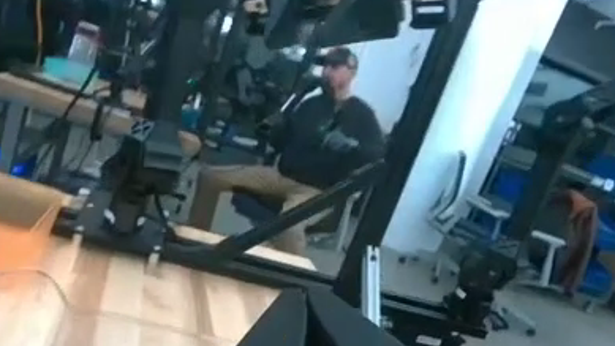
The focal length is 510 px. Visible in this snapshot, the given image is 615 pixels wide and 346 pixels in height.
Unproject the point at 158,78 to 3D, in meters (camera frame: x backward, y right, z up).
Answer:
(-0.675, -0.197, 0.125)

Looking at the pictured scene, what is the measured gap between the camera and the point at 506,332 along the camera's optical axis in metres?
4.037

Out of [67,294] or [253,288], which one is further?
[253,288]

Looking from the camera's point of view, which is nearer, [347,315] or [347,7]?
[347,315]

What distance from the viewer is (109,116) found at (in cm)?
199.0

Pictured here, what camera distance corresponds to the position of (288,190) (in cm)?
265.7

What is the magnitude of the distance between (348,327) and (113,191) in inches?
26.59

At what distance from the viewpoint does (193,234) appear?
0.901 meters

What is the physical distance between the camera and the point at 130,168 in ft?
2.238

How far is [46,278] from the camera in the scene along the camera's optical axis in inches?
22.15

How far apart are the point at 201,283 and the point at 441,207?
185.10 inches

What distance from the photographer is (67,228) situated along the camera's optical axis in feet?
2.255

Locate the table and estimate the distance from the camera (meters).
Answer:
[203, 302], 0.654 meters

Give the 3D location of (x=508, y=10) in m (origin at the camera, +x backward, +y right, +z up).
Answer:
(-4.854, 1.768, 1.435)

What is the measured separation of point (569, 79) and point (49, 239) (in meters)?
5.346

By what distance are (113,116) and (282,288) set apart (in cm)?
145.7

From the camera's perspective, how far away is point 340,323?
0.280 feet

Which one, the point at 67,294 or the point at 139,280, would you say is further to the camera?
the point at 139,280
